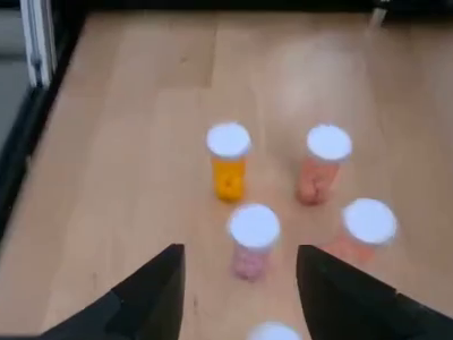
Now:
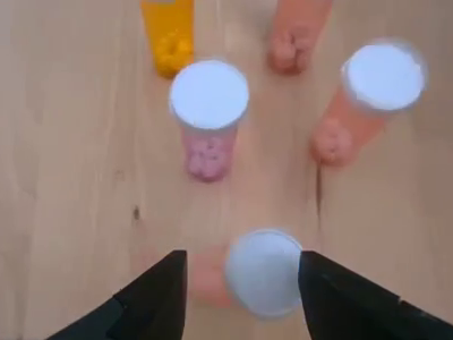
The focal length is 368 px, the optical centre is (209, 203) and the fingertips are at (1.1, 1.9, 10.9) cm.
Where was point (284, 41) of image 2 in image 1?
[308, 183]
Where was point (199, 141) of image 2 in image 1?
[244, 250]
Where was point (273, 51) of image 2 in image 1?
[300, 190]
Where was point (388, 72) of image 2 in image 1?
[373, 219]
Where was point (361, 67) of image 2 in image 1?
[355, 214]
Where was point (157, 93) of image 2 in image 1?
[217, 210]
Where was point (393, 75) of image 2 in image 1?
[376, 221]
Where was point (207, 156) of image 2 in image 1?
[248, 262]
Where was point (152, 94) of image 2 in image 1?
[213, 210]
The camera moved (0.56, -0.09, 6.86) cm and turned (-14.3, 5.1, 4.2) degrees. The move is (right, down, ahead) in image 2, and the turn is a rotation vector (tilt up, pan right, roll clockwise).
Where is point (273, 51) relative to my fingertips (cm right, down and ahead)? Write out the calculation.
Same point in image 1: (300, 190)
Lens distortion: small
Without the rotation = (300, 190) rotated by (14.3, -5.1, -4.2) degrees = (264, 91)
Parallax in y = 91 - 51 = 40 px
Pixels from centre = 91 - 203 = -112 px
Depth = (focal length · move down - pixels from centre · move ahead) / parallax = (368 · (-0.09) - (-112) · 6.86) / 40 = (-33.12 - (-768.32)) / 40 = 735.2 / 40 = 18.4 cm
Right of the camera = (x - centre x) · depth / focal length = (273 - 209) · 18.4 / 368 = 3.2 cm
Down from the camera = (y - centre y) · depth / focal length = (51 - 203) · 18.4 / 368 = -7.6 cm
From the fingertips = (right, down, depth) - fingertips = (3.2, -7.6, 18.4) - (1.1, 1.9, 10.9) = (2.1, -9.5, 7.5) cm
Between the fingers? no
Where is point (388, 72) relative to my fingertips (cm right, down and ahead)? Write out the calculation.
Same point in image 1: (373, 219)
Lens distortion: small
Without the rotation = (373, 219) rotated by (14.3, -5.1, -4.2) degrees = (336, 116)
Parallax in x = 336 - 388 = -52 px
Pixels from centre = 336 - 209 = 127 px
Depth = (focal length · move right - pixels from centre · move ahead) / parallax = (368 · 0.56 - 127 · 6.86) / (-52) = (206.08 - 871.22) / (-52) = -665.14 / (-52) = 12.8 cm
Right of the camera = (x - centre x) · depth / focal length = (388 - 209) · 12.8 / 368 = 6.2 cm
Down from the camera = (y - centre y) · depth / focal length = (72 - 203) · 12.8 / 368 = -4.6 cm
From the fingertips = (right, down, depth) - fingertips = (6.2, -4.6, 12.8) - (1.1, 1.9, 10.9) = (5.1, -6.5, 1.9) cm
Between the fingers? no
